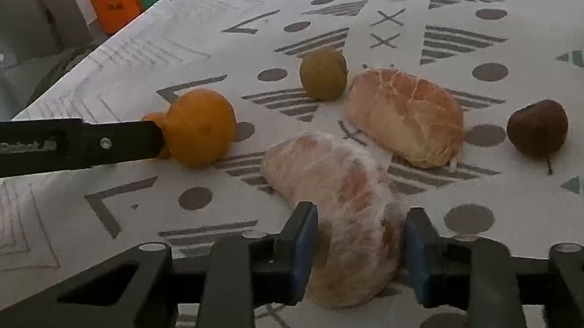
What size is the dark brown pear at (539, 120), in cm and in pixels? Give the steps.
Real size ~ 2.5 cm
Edge pixels: (525, 156), (549, 99)
Size in the image = sqrt((549 - 525)**2 + (156 - 99)**2) = 62 px
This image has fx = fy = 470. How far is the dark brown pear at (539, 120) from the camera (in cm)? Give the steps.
Distance = focal length * real size / size in the image = 470 * 2.5 / 62 = 19.0 cm
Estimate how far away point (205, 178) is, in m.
0.22
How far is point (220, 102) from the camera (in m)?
0.22
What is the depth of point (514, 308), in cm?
6.8
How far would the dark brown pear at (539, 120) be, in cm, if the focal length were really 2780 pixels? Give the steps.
Distance = focal length * real size / size in the image = 2780 * 2.5 / 62 = 112.1 cm
